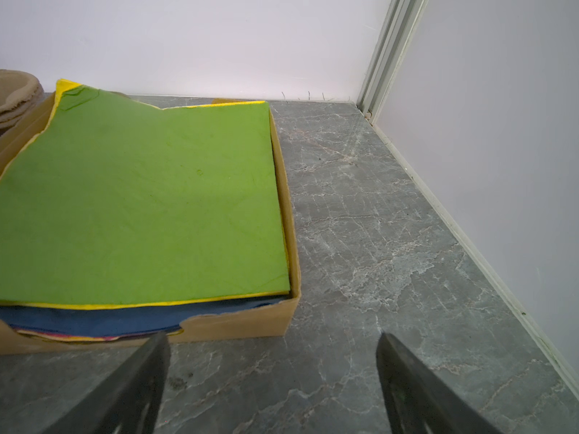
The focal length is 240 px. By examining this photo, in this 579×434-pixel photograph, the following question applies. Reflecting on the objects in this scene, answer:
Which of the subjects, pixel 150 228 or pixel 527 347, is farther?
pixel 527 347

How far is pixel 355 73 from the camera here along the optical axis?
1.451 feet

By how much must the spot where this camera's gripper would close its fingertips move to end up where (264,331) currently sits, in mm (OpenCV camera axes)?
(-9, 21, 63)

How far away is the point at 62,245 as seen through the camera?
0.456 ft

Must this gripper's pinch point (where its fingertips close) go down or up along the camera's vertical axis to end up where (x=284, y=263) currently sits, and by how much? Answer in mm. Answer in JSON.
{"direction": "up", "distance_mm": 20}

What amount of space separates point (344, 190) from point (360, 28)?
0.923ft

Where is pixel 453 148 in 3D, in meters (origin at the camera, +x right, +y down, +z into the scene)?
(0.209, -0.083, 0.327)

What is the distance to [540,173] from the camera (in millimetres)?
246

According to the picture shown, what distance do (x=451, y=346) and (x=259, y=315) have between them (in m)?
0.150

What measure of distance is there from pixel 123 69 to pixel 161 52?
0.063m

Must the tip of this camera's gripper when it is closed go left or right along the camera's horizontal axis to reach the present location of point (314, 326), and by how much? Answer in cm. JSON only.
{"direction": "right", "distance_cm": 2.6}

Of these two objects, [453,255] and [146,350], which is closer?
[146,350]

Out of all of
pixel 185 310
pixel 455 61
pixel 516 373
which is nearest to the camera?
pixel 185 310

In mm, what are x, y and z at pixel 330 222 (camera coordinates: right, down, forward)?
(40, 5, 246)

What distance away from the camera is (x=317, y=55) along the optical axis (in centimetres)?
40.4

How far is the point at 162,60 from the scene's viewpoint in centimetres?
35.2

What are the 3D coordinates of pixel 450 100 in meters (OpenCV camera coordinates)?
(0.207, -0.142, 0.327)

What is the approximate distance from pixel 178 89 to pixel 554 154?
1.542 feet

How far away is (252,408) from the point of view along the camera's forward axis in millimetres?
145

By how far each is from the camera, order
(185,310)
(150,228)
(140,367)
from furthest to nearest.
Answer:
(150,228) > (185,310) > (140,367)

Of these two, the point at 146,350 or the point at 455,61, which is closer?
the point at 146,350

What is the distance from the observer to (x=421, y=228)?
261mm

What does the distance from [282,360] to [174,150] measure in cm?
17.9

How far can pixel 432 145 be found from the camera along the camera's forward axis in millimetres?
357

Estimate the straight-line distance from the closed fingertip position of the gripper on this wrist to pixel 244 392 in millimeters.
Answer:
77

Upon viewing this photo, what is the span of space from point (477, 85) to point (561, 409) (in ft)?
0.945

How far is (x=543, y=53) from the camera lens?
0.238 m
